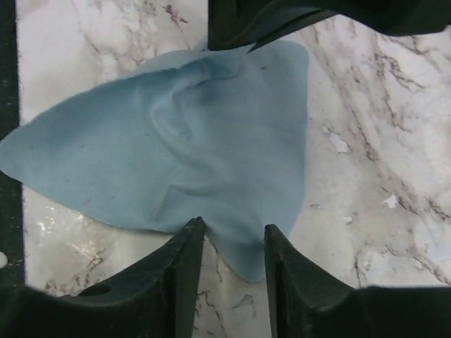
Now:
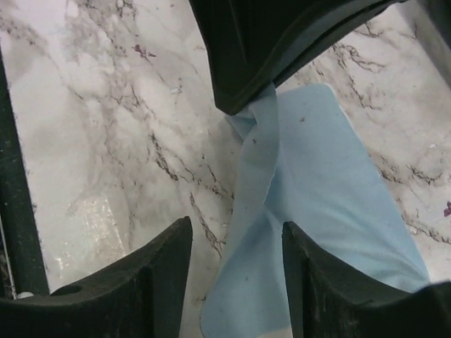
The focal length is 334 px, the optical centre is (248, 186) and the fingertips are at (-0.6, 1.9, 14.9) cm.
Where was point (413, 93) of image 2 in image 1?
[446, 122]
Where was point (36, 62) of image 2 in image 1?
out of view
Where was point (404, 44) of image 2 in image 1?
[447, 69]
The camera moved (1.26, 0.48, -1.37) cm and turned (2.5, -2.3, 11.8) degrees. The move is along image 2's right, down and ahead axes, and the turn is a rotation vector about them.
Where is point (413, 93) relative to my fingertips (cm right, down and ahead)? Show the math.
In image 1: (446, 122)
Lens distortion: small
Corrected for the turn = (446, 122) rotated by (-2.5, 2.3, -11.8) degrees = (446, 95)
Parallax in x = 446 - 413 = 33 px
Pixels from centre = 446 - 248 = 198 px
Depth = (focal length * move right - pixels from centre * move ahead) / parallax = (334 * 1.26 - 198 * (-1.37)) / 33 = (420.84 - (-271.26)) / 33 = 692.1 / 33 = 21.0 cm
Right of the camera = (x - centre x) * depth / focal length = (413 - 248) * 21.0 / 334 = 10.4 cm
Down from the camera = (y - centre y) * depth / focal length = (93 - 186) * 21.0 / 334 = -5.8 cm
From the fingertips = (right, down, depth) - fingertips = (10.4, -5.8, 21.0) - (-0.6, 1.9, 14.9) = (11.0, -7.7, 6.1) cm
Between the fingers? no
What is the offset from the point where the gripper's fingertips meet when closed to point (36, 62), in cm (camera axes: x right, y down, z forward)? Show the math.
In image 1: out of view, so can't triangulate
Depth by eye: about 18.8 cm
Right of the camera: about -12.1 cm
Down from the camera: about -7.1 cm
From the fingertips = (right, down, depth) - fingertips = (-12.1, -7.1, 18.8) - (-0.6, 1.9, 14.9) = (-11.5, -9.0, 3.9) cm
Between the fingers? no
